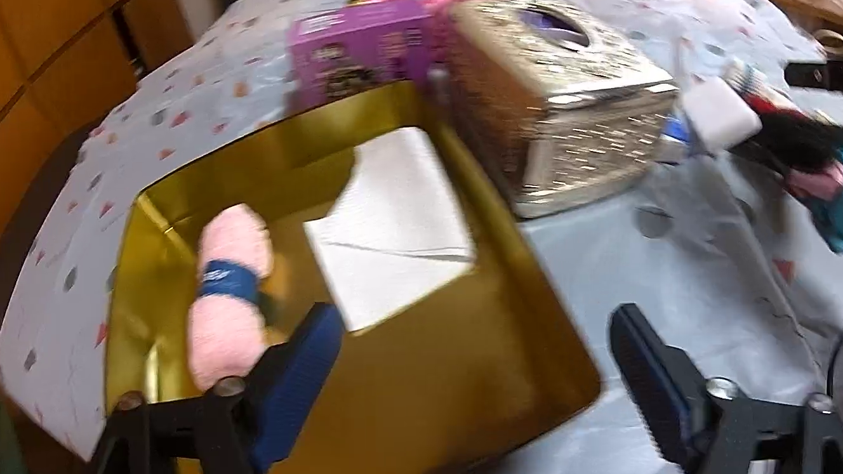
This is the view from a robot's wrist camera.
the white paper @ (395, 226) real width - 11cm
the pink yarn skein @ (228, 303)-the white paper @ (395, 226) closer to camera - the pink yarn skein
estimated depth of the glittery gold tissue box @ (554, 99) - 20cm
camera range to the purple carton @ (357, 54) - 29cm
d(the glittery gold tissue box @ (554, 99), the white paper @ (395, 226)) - 14cm
